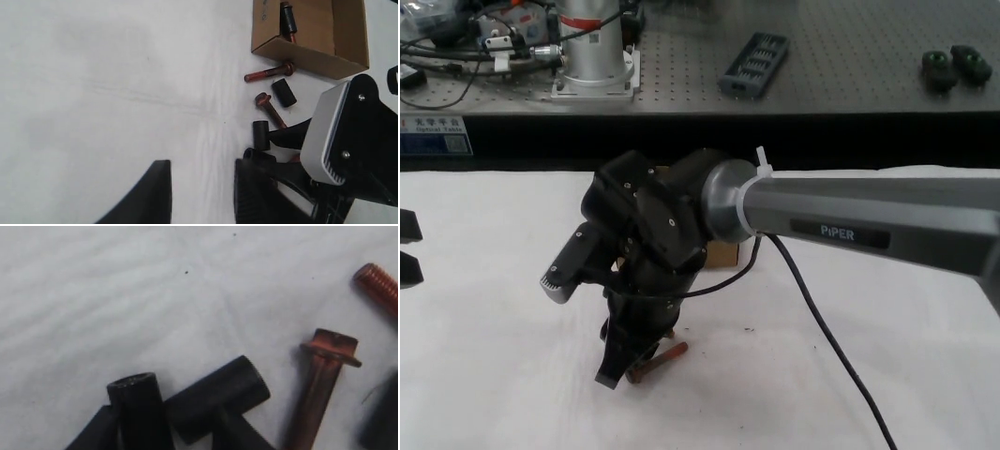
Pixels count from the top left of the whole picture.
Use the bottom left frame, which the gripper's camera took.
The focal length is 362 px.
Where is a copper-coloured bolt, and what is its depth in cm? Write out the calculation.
Position in the image: (320, 390)
Edges: (282, 444), (343, 334)
Size in the image = sqrt((343 - 282)^2 + (444 - 334)^2) = 126 px
Real size ≈ 4.8 cm
Depth = focal length * real size / size in the image = 362 * 4.8 / 126 = 13.8 cm
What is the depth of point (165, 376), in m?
0.139
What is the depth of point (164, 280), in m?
0.138
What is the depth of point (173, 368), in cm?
13.9
